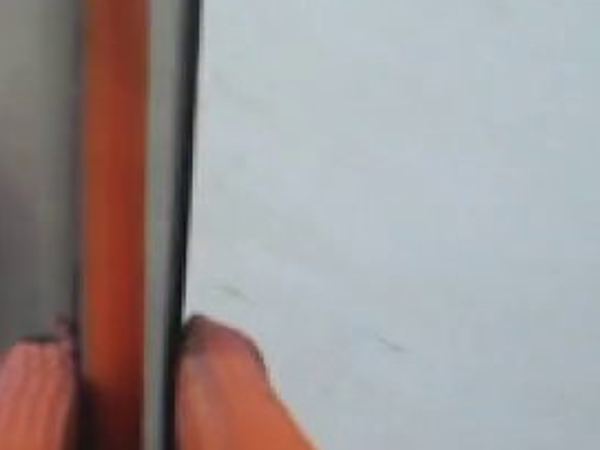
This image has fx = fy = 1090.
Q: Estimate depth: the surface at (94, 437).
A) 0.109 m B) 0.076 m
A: A) 0.109 m
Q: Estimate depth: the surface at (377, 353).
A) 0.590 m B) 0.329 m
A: B) 0.329 m
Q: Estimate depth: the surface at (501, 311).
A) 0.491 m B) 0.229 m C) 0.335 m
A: C) 0.335 m
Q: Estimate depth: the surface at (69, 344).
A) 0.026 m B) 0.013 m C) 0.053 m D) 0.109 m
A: D) 0.109 m
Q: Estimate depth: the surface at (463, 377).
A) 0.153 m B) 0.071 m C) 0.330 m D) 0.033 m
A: C) 0.330 m
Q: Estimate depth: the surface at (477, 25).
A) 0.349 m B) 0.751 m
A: A) 0.349 m
